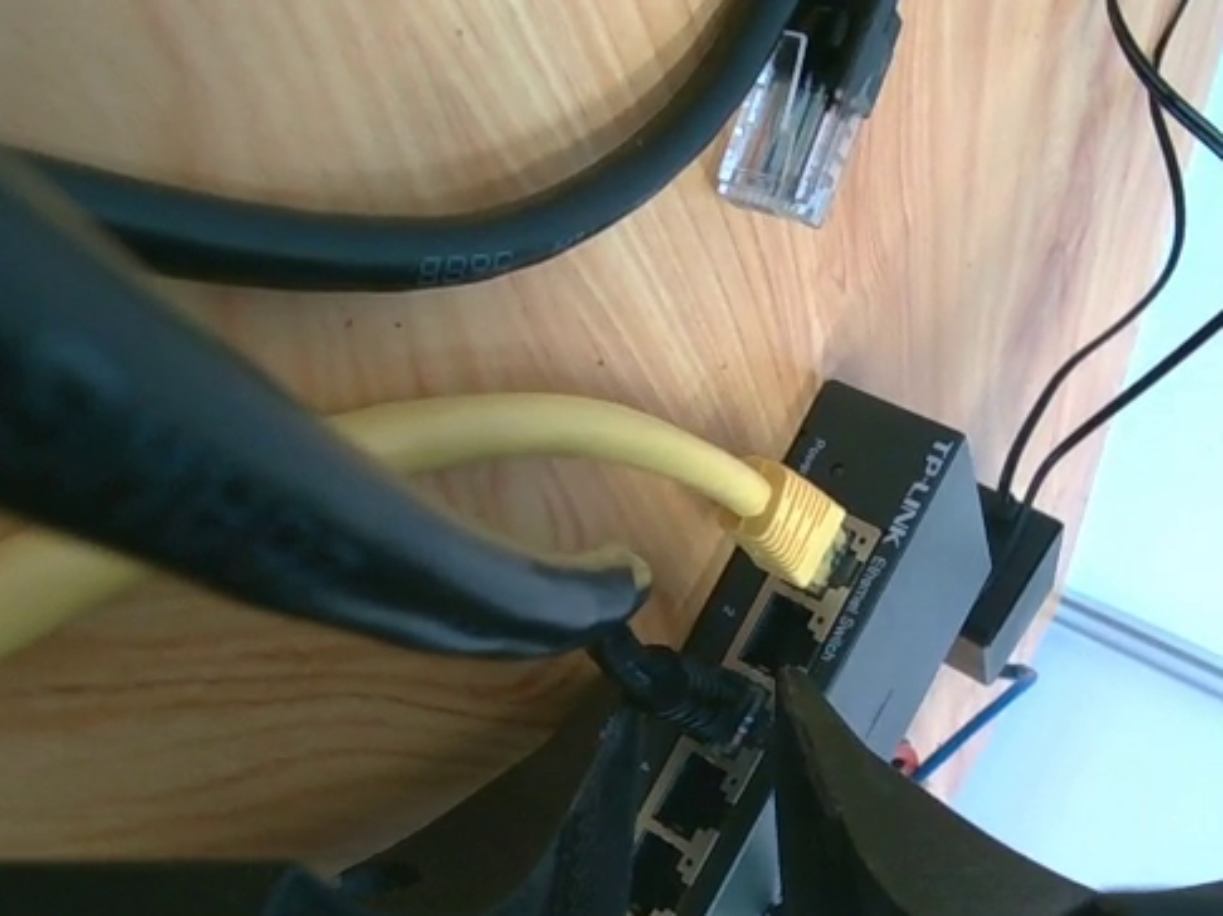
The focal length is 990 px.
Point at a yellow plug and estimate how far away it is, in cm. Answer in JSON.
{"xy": [791, 537], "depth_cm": 13.9}
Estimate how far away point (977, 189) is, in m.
0.190
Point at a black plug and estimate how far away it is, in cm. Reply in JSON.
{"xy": [1022, 537], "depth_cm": 28.9}
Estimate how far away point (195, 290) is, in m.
0.064
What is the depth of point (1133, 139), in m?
0.292
